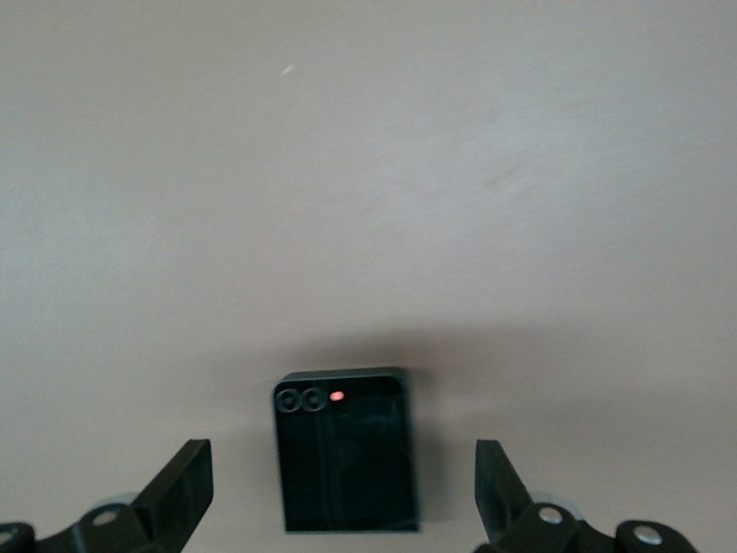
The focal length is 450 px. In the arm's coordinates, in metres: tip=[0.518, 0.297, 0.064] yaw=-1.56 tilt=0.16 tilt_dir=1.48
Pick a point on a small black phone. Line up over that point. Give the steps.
Small black phone: pixel (346, 452)
Where the gripper would land: (367, 403)
Gap right in the image ~ -0.011 m
Gap up in the image ~ -0.024 m
Image right, in the arm's axes = (cos(yaw), sin(yaw)) = (cos(-1.56), sin(-1.56)) = (0.011, -1.000)
Image up, in the arm's axes = (-sin(yaw), cos(yaw)) = (1.000, 0.011)
Move = gap right * image right + gap up * image up = -0.011 * (0.011, -1.000) + (-0.024) * (1.000, 0.011) = (-0.024, 0.011) m
Target = tip + move = (0.518, 0.297) + (-0.024, 0.011) = (0.494, 0.308) m
Distance to move = sqrt((-0.024)**2 + 0.011**2) = 0.026 m
Lined up to begin with (within 0.02 m)? 0.026 >= 0.02, so no
